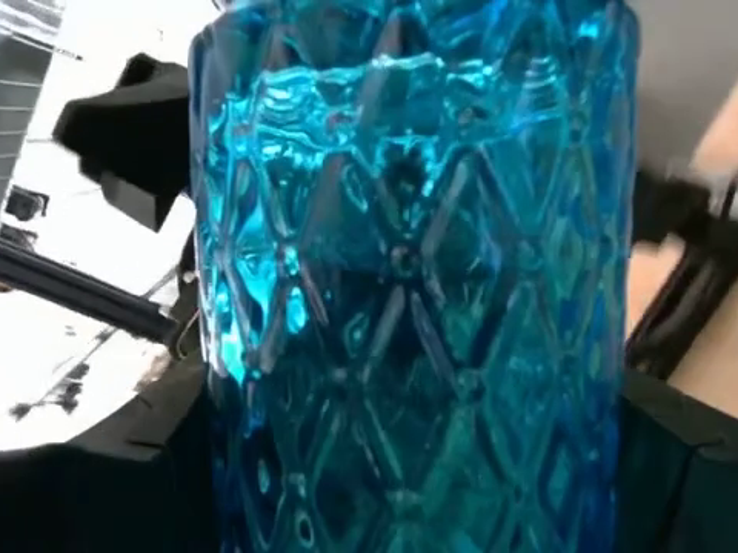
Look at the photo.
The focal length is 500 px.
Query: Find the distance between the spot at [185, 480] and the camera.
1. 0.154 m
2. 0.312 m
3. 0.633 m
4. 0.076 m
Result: 4
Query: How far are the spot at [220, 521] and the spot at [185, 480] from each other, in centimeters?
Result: 1.4 cm
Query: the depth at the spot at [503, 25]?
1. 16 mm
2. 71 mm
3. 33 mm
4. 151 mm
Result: 2
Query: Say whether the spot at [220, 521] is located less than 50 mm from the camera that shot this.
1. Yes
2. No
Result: 2
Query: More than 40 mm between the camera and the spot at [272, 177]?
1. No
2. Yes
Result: 2
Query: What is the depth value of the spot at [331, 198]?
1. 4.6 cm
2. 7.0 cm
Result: 2
